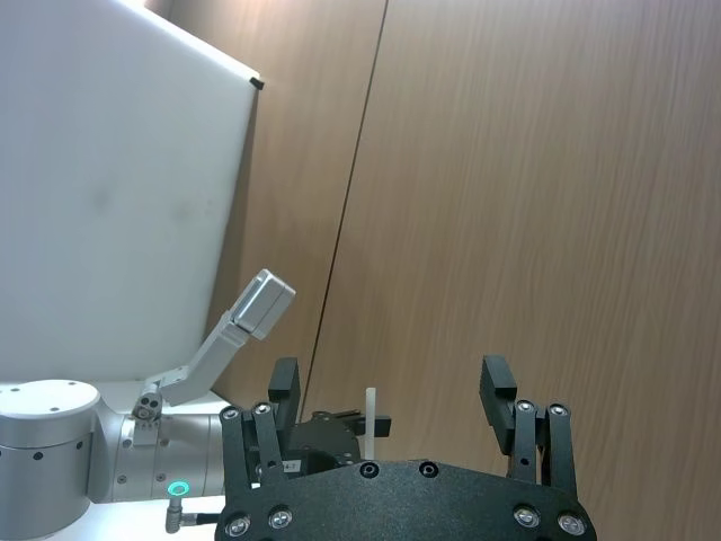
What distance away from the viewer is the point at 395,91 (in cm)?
68.0

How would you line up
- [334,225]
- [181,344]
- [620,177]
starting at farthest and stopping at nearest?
[181,344] > [334,225] > [620,177]

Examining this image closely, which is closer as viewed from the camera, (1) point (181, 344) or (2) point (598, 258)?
(2) point (598, 258)

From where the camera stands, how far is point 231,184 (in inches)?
35.99

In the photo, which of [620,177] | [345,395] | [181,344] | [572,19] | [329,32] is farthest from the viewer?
[181,344]

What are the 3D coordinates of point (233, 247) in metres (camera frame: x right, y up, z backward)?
(-0.268, 0.048, -0.920)

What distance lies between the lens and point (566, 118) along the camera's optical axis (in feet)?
1.651

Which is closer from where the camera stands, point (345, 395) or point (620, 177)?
point (620, 177)

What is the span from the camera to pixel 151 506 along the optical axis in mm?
498

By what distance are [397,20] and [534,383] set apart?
576 mm

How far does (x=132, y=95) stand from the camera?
2.447 feet

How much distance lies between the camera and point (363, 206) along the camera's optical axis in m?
0.698

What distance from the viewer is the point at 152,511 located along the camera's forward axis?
489mm

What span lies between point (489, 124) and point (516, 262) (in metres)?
0.184

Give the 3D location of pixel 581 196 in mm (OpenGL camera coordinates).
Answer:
(240, 81, -482)

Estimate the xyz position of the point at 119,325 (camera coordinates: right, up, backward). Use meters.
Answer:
(-0.450, -0.101, -0.815)

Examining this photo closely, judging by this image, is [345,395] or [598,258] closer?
[598,258]

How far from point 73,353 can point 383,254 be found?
57.5 cm

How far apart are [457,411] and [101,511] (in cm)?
41.8

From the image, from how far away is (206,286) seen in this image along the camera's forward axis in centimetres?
92.5

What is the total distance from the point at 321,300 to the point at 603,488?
459 millimetres

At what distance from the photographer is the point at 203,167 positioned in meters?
0.863

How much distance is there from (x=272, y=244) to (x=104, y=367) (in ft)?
1.263
